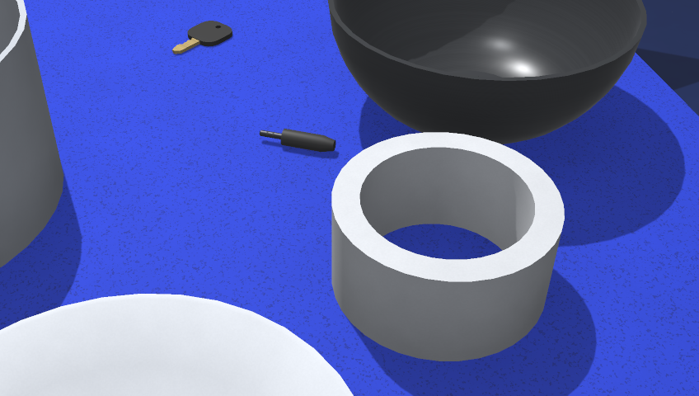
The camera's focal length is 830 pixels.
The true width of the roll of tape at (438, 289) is 3.7 inches.
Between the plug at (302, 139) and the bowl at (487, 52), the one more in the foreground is the plug.
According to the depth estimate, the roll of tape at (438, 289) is 12.8 inches from the camera.
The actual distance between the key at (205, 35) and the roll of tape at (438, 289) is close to 12.1 inches.
